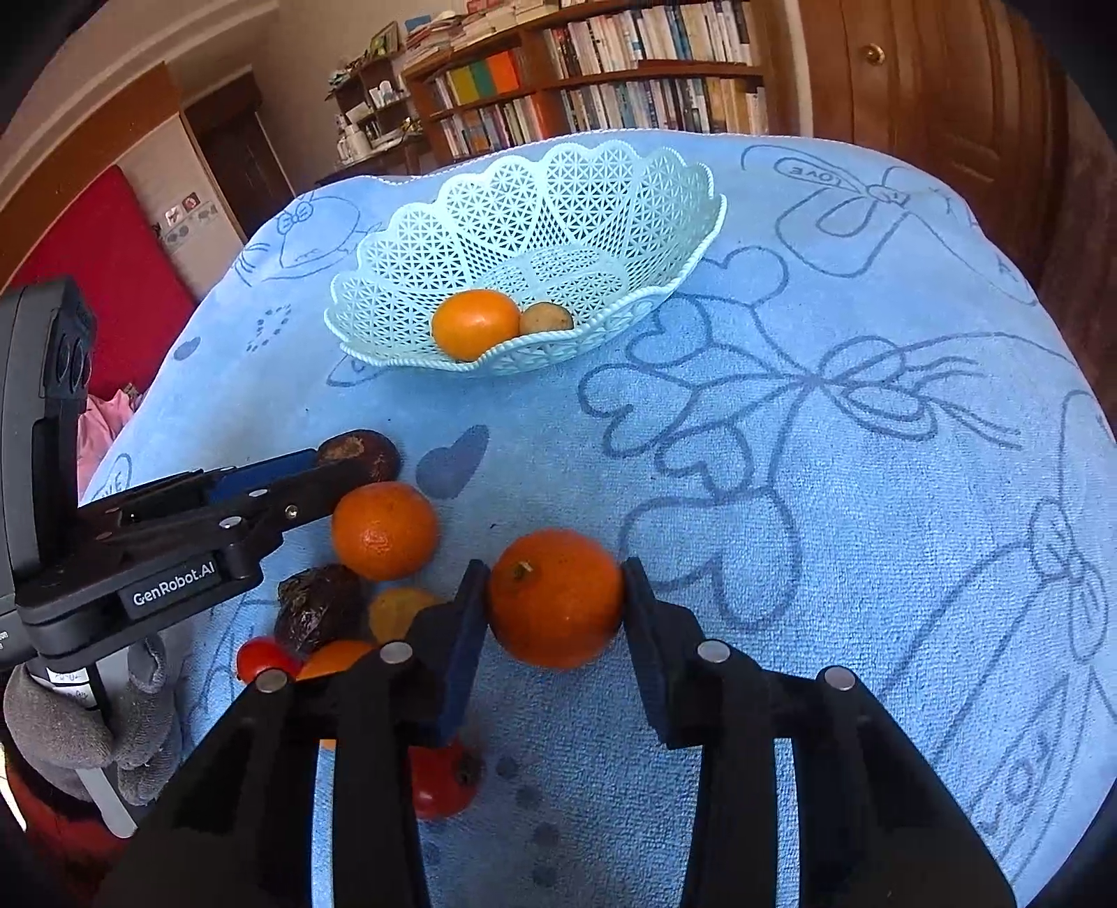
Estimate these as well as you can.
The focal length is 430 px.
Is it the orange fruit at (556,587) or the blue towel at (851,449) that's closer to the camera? Pretty sure it's the orange fruit.
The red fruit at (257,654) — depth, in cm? Maybe 12.1 centimeters.
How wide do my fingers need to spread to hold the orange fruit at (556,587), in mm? Close to 34 millimeters.
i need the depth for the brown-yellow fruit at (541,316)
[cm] Roughly 19.0 centimeters from the viewpoint.
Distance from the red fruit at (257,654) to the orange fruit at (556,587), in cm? Around 12.2 centimeters, point to point.
